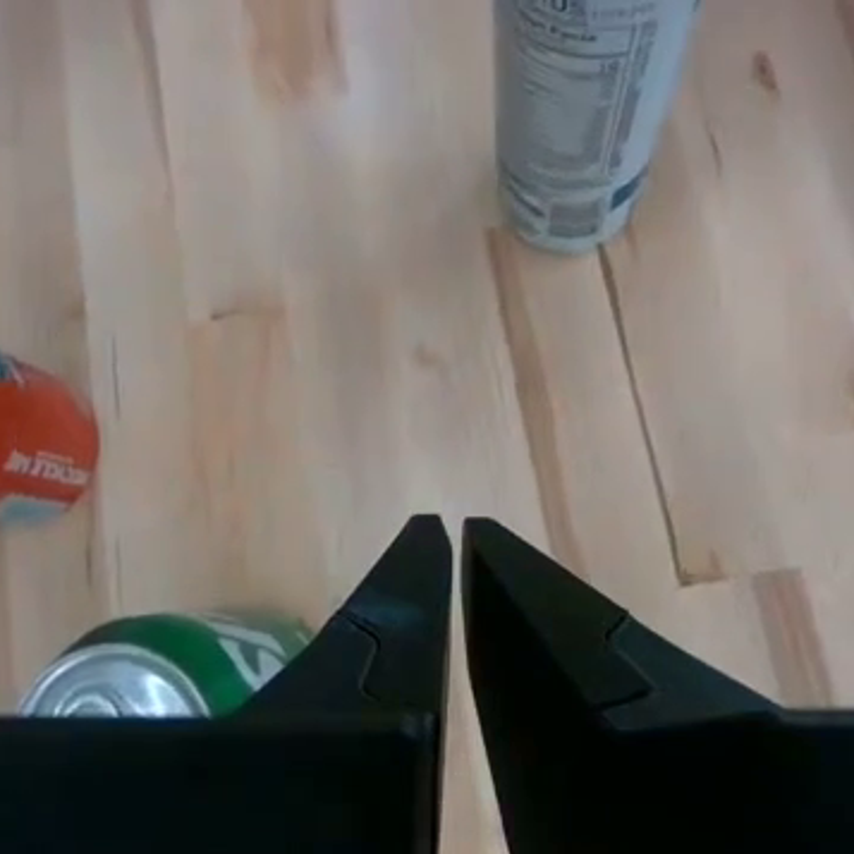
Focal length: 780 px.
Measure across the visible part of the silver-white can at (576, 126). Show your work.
Actual span ≈ 5.1 cm
Edge pixels: (496, 126), (659, 126)
Span in pixels = 659 − 496 = 163 px
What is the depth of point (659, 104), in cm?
22.7
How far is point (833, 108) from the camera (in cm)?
31.4
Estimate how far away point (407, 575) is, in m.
0.084
